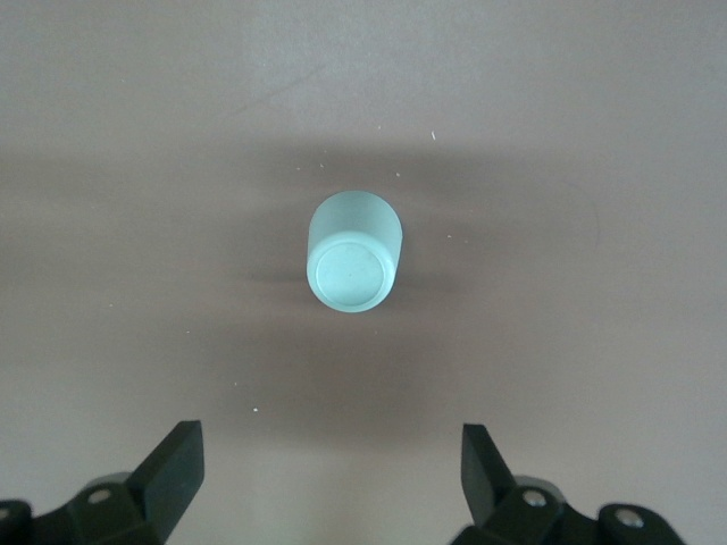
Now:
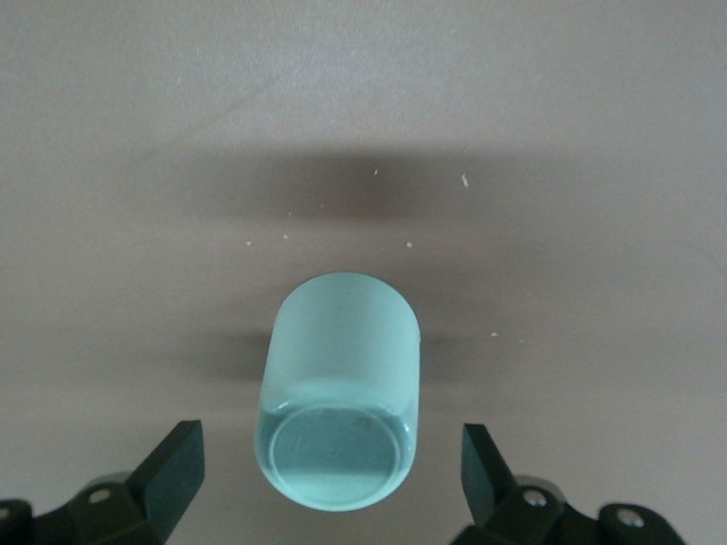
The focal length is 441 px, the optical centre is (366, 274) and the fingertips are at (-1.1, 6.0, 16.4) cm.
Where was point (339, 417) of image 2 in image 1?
[354, 251]
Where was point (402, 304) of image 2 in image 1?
[392, 211]
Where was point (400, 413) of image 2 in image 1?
[387, 254]
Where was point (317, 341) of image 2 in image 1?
[341, 219]
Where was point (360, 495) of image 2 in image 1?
[363, 300]
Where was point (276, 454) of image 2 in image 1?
[319, 273]
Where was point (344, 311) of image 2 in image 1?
[357, 208]
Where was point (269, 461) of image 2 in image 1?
[315, 277]
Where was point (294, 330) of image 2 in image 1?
[326, 215]
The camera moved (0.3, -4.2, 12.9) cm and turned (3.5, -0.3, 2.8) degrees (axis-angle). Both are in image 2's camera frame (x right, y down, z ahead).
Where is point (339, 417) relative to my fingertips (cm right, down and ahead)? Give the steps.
Match in image 1: (354, 251)
Lens distortion: small
Without the rotation = (354, 251) rotated by (-3.5, 0.3, -2.8) degrees = (356, 279)
Shift in y = 279 − 417 = -138 px
Pixels from centre = 279 − 274 = 5 px
Depth = (focal length × move down − pixels from centre × move ahead) ÷ shift = (441 × (-4.2) − 5 × 12.9) ÷ (-138) = (-1852.2 − 64.5) ÷ (-138) = -1916.7 ÷ (-138) = 13.9 cm
Right of the camera = (x − centre x) × depth ÷ focal length = (339 − 366) × 13.9 ÷ 441 = -0.9 cm
Down from the camera = (y − centre y) × depth ÷ focal length = (417 − 274) × 13.9 ÷ 441 = 4.5 cm
From the fingertips = (right, down, depth) − fingertips = (-0.9, 4.5, 13.9) − (-1.1, 6.0, 16.4) = (0.2, -1.5, -2.5) cm
Between the fingers? maybe
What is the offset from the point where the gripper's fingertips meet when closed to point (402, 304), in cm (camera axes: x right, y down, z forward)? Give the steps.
Match in image 1: (392, 211)
Lens distortion: small
Without the rotation = (392, 211) rotated by (-3.5, 0.3, -2.8) degrees = (392, 237)
Shift in y = 237 − 304 = -67 px
Pixels from centre = 237 − 274 = -37 px
Depth = (focal length × move down − pixels from centre × move ahead) ÷ shift = (441 × (-4.2) − (-37) × 12.9) ÷ (-67) = (-1852.2 − (-477.3)) ÷ (-67) = -1374.9 ÷ (-67) = 20.5 cm
Right of the camera = (x − centre x) × depth ÷ focal length = (402 − 366) × 20.5 ÷ 441 = 1.7 cm
Down from the camera = (y − centre y) × depth ÷ focal length = (304 − 274) × 20.5 ÷ 441 = 1.4 cm
From the fingertips = (right, down, depth) − fingertips = (1.7, 1.4, 20.5) − (-1.1, 6.0, 16.4) = (2.8, -4.6, 4.1) cm
Between the fingers? no
